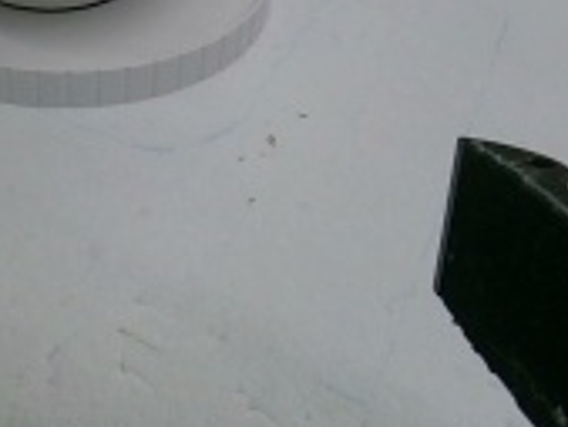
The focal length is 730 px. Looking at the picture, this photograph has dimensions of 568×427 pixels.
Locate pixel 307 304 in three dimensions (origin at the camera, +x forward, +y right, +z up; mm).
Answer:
(207, 6, -25)

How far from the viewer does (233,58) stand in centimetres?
27.5

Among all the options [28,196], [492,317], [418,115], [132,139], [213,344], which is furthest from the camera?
[418,115]

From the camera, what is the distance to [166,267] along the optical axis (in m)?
0.205

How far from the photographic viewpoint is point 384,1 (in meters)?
0.322

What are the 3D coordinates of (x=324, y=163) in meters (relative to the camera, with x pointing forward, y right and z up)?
(0.247, 0.012, 0.016)

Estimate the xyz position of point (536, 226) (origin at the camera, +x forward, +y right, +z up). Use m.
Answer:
(0.097, 0.030, -0.002)

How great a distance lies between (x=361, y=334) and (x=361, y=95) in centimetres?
10.4

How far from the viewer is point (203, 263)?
8.21 inches

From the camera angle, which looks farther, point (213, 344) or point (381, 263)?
point (381, 263)

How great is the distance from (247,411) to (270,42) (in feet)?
0.518

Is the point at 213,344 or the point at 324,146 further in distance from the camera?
the point at 324,146

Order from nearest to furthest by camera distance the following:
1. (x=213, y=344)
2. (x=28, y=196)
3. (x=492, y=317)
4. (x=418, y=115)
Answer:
(x=492, y=317)
(x=213, y=344)
(x=28, y=196)
(x=418, y=115)

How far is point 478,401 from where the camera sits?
7.76 inches

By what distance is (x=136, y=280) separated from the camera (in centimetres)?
20.0

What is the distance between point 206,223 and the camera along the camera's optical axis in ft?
0.719

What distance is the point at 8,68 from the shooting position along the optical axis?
0.762ft

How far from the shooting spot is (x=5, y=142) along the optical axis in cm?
22.6

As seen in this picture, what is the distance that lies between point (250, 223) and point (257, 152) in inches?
1.25

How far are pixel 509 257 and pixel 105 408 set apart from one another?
109 millimetres

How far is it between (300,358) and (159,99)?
0.109 metres

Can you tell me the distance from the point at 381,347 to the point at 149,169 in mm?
89

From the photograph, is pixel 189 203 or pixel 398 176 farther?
pixel 398 176
